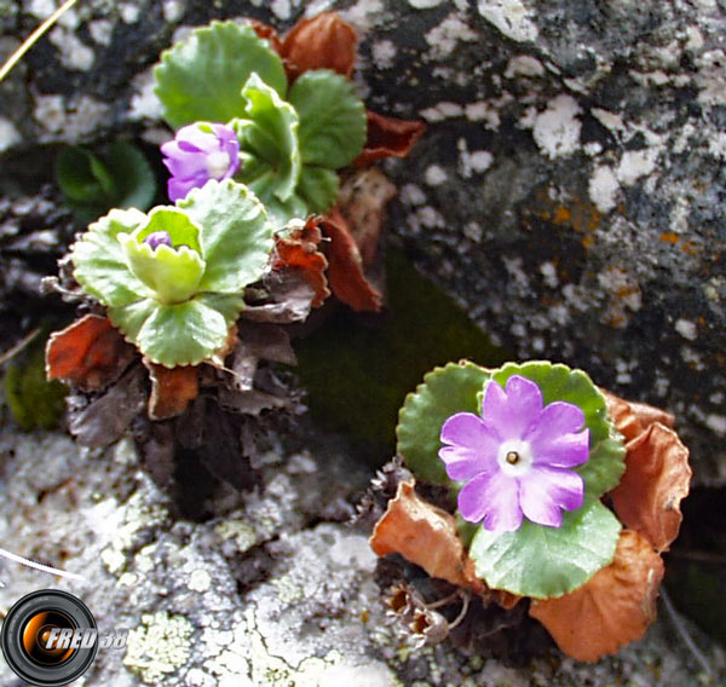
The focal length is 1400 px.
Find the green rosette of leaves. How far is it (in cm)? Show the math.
Location: (530, 541)
Edge pixels: (448, 364), (588, 577)
Size in the image = sqrt((588 - 448)^2 + (577 - 364)^2) = 255 px
Real size: about 4.2 cm
Distance from the camera = focal length * real size / size in the image = 1400 * 4.2 / 255 = 23.1 cm
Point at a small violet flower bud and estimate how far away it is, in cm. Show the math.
Location: (200, 156)
Edge pixels: (168, 180), (234, 133)
Size in the image = sqrt((234 - 168)^2 + (180 - 133)^2) = 81 px
Real size: about 1.4 cm
Distance from the camera = focal length * real size / size in the image = 1400 * 1.4 / 81 = 24.2 cm
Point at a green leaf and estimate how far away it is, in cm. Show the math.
Location: (547, 553)
Edge pixels: (477, 571), (618, 535)
Size in the image = sqrt((618 - 477)^2 + (571 - 535)^2) = 146 px
Real size: about 2.3 cm
Distance from the camera = focal length * real size / size in the image = 1400 * 2.3 / 146 = 22.1 cm
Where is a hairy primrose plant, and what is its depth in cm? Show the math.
Location: (224, 242)
Edge pixels: (137, 438), (333, 13)
Size in the image = sqrt((333 - 137)^2 + (438 - 13)^2) = 468 px
Real size: about 8.1 cm
Distance from the camera = focal length * real size / size in the image = 1400 * 8.1 / 468 = 24.2 cm
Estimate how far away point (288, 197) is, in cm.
24.5
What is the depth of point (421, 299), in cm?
27.3
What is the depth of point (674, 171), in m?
0.238
